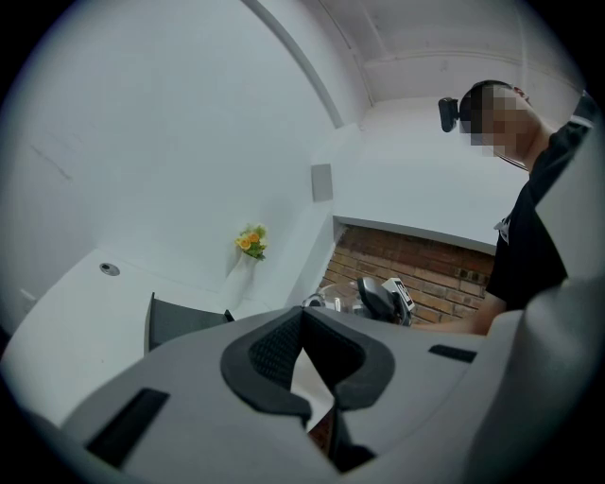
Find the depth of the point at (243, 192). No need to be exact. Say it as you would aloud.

Twenty-three inches.

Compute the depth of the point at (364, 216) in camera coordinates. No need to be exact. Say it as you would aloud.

Twenty-eight inches.

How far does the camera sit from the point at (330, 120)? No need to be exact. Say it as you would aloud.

Thirty-four inches.

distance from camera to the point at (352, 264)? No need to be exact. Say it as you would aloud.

Thirty-one inches.

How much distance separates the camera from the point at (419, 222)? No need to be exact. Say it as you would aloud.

Twenty-two inches.

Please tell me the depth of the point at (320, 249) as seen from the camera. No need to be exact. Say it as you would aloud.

Thirty-two inches.

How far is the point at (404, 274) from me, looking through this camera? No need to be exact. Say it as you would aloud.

Twenty-four inches.

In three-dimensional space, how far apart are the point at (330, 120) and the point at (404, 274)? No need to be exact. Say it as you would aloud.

Forty-four inches.

